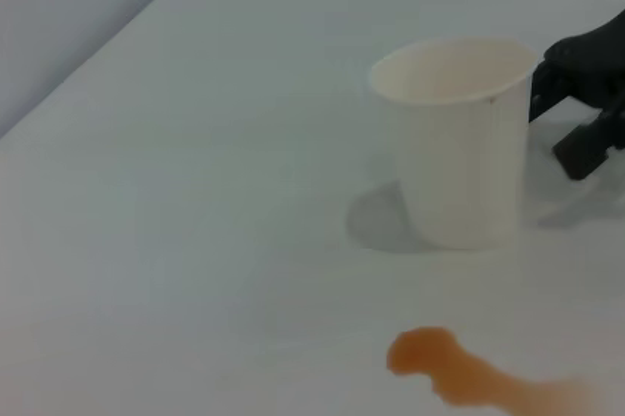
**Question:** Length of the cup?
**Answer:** 9.6 cm

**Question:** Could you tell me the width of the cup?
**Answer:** 5.7 cm

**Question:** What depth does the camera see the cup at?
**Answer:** 37.2 cm

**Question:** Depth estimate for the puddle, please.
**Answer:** 33.1 cm

